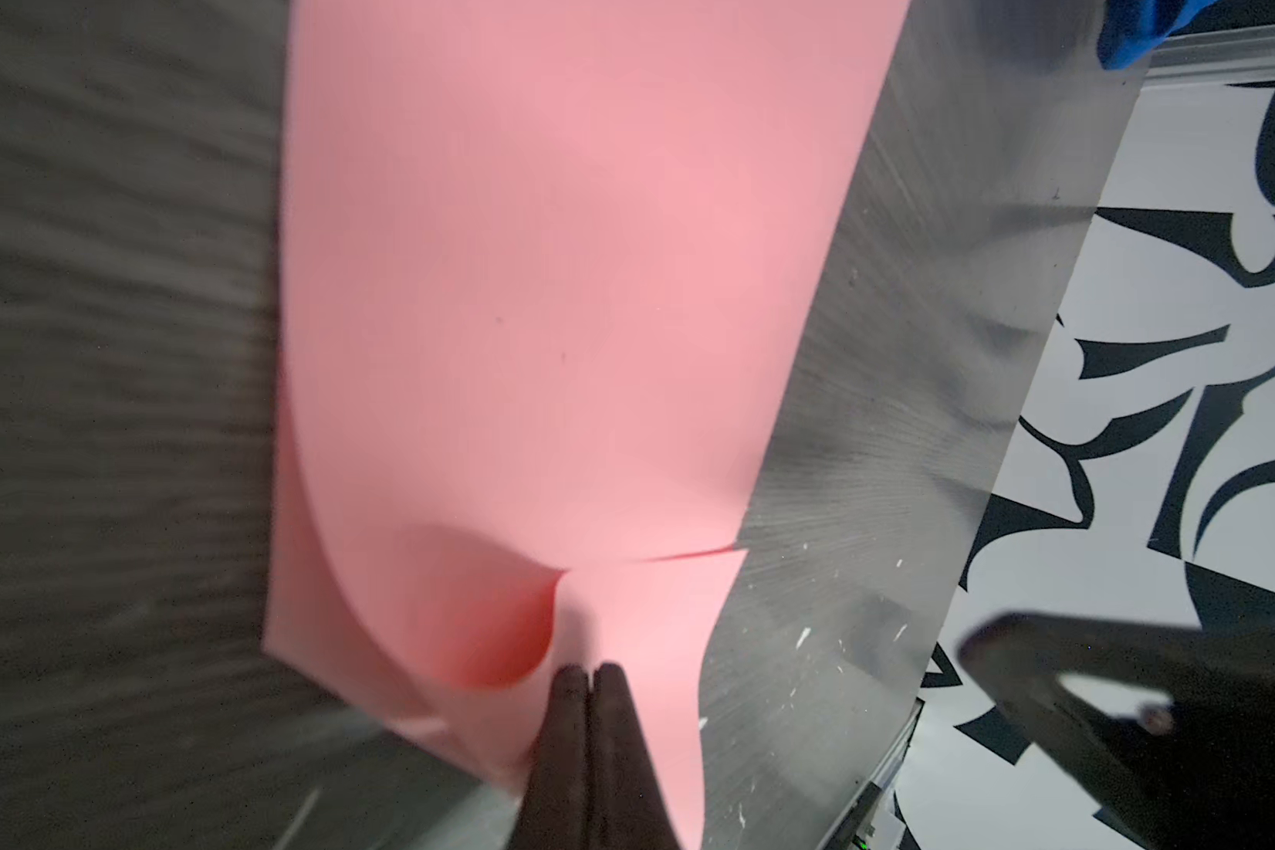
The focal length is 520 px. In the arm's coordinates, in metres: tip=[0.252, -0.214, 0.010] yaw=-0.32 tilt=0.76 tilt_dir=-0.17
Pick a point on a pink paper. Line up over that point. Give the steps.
Pink paper: pixel (573, 143)
Going straight down, the gripper lands at: (564, 689)
Offset right in the picture ≈ -0.001 m
Offset up in the picture ≈ 0.086 m
Picture right, in the arm's axes = (cos(yaw), sin(yaw)) = (cos(-0.32), sin(-0.32)) = (0.949, -0.315)
Picture up, in the arm's axes = (-sin(yaw), cos(yaw)) = (0.315, 0.949)
Move = offset right * picture right + offset up * picture up = -0.001 * (0.949, -0.315) + 0.086 * (0.315, 0.949) = (0.026, 0.082) m
New position = tip + move = (0.252, -0.214) + (0.026, 0.082) = (0.278, -0.132) m
Distance to move = sqrt(0.026^2 + 0.082^2) = 0.086 m
Already lined up (within 0.02 m)? 0.086 >= 0.02, so no
